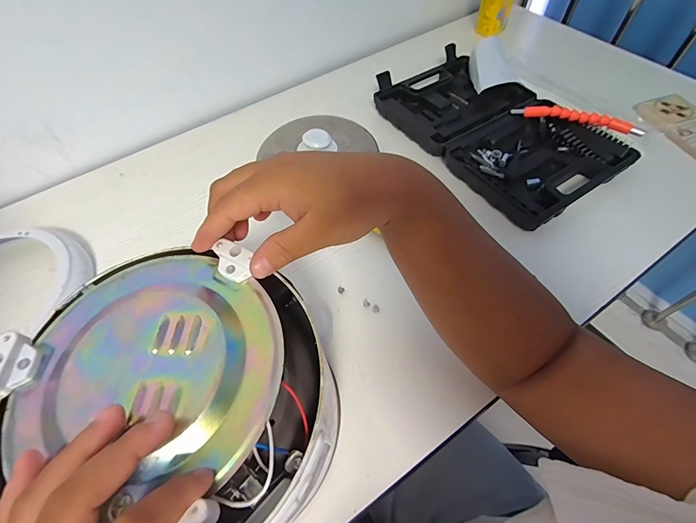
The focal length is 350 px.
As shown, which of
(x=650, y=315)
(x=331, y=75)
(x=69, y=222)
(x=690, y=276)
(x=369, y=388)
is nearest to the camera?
(x=369, y=388)

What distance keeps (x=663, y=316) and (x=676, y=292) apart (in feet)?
0.27

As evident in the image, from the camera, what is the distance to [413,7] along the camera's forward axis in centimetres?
103.8

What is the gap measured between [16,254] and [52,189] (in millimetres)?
137

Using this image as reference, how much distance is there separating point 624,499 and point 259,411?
0.714 feet

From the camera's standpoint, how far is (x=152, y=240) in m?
0.49

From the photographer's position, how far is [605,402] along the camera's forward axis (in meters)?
0.24

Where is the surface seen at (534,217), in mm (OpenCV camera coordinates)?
(229, -55, 436)

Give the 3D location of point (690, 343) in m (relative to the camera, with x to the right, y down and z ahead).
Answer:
(0.989, 0.238, 1.024)

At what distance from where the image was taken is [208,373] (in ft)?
0.65

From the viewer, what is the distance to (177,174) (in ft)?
1.78

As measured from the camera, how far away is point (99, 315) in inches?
8.92

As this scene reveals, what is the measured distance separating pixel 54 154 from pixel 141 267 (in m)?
0.43

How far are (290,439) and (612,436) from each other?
214mm

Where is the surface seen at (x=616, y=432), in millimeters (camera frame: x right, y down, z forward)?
(176, 112, 232)

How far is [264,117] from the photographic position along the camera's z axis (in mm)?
638

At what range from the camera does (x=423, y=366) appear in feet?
1.19

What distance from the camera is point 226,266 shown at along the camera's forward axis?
235 mm

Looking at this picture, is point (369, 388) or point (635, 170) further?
point (635, 170)

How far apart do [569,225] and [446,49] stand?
1.267 feet

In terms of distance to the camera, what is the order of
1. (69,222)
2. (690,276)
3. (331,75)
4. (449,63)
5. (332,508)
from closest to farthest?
(332,508) < (69,222) < (449,63) < (331,75) < (690,276)

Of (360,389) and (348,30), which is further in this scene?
(348,30)
